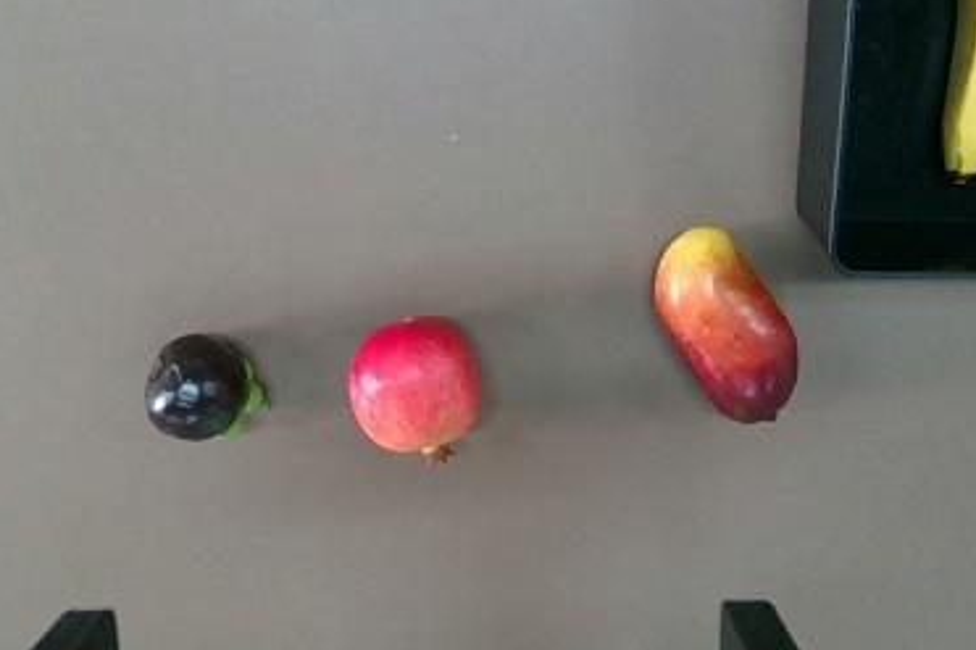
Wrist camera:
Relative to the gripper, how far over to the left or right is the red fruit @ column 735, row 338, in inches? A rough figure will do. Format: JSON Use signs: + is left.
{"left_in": -6}
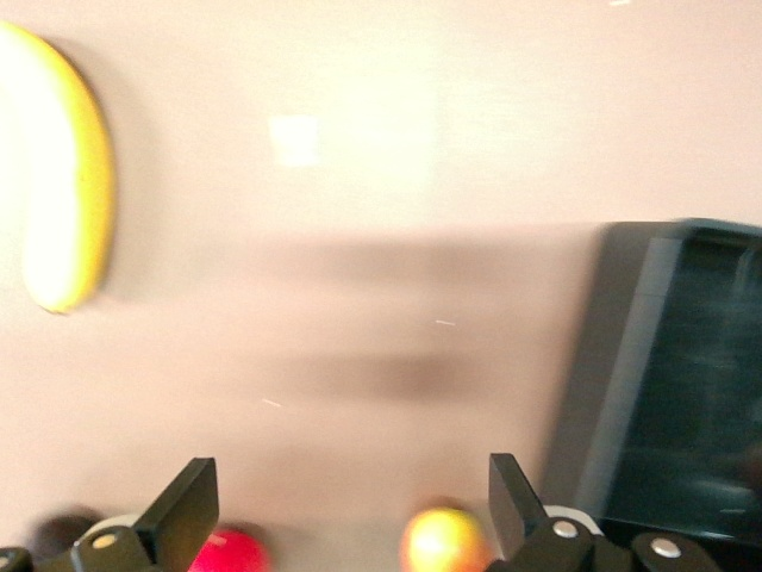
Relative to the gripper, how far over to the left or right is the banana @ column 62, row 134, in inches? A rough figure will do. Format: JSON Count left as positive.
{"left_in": 8}
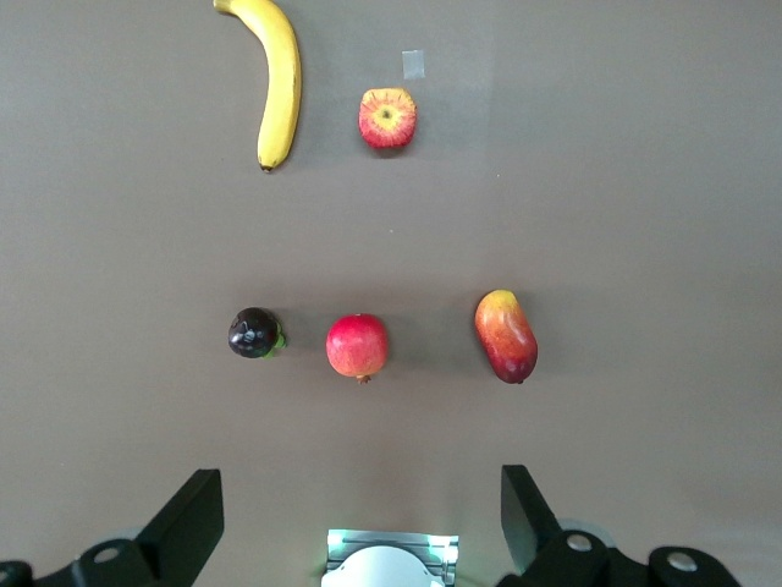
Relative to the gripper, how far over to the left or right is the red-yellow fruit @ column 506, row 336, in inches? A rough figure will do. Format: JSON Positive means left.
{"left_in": -6}
